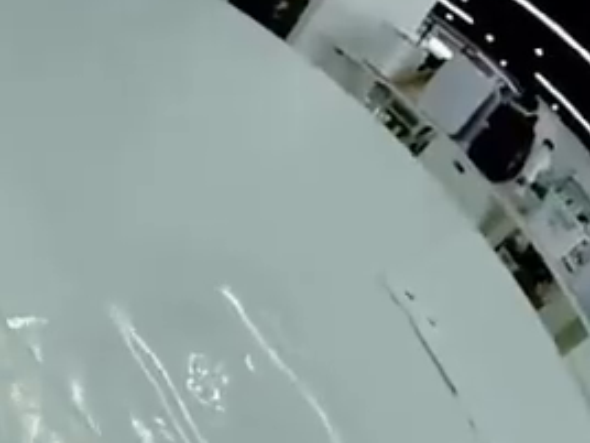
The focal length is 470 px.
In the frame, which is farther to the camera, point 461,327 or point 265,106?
point 265,106

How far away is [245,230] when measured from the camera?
0.339 metres

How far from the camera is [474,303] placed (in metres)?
0.620

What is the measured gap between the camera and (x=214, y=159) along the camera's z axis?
0.398m

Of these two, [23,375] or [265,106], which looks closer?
[23,375]

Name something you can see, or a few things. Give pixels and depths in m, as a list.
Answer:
- zip bag (128,402): 0.173 m

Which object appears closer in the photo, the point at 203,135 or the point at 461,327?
the point at 203,135

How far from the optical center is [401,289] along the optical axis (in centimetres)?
45.9

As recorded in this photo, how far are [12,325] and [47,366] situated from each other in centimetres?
2.4

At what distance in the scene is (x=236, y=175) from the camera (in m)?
0.403

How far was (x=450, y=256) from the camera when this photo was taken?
0.687 meters

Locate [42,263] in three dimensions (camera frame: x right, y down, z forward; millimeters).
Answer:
(-119, 17, 197)

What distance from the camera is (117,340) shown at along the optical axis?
0.193 m

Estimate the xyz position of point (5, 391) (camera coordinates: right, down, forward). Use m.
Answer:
(-0.106, 0.061, 0.139)

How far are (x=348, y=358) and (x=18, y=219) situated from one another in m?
0.225

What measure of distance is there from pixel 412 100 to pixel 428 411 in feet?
7.398

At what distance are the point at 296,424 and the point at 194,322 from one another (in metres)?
0.077

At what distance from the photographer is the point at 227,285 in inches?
10.93
